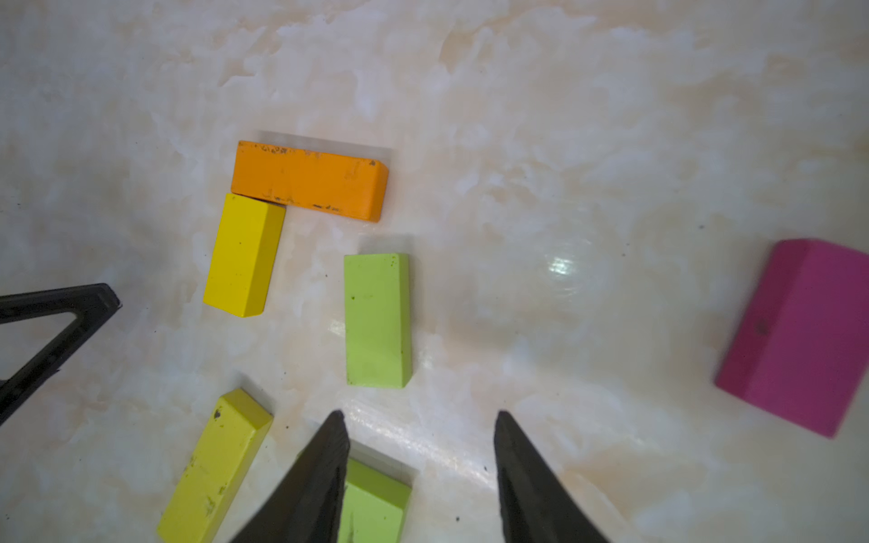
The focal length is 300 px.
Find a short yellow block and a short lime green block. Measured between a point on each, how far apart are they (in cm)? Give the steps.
Short yellow block: at (244, 255), depth ≈ 16.4 cm
Short lime green block: at (377, 320), depth ≈ 14.4 cm
Offset across the image ≈ 8.0 cm
Depth offset = 16.4 − 14.4 = 2.0 cm
Total distance = √(offset across the image² + depth offset²) = √(8.0² + 2.0²) = 8.2 cm
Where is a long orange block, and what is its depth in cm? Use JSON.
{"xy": [311, 181], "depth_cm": 15.6}
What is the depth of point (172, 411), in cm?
19.1
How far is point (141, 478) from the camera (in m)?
0.195
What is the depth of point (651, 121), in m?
0.134
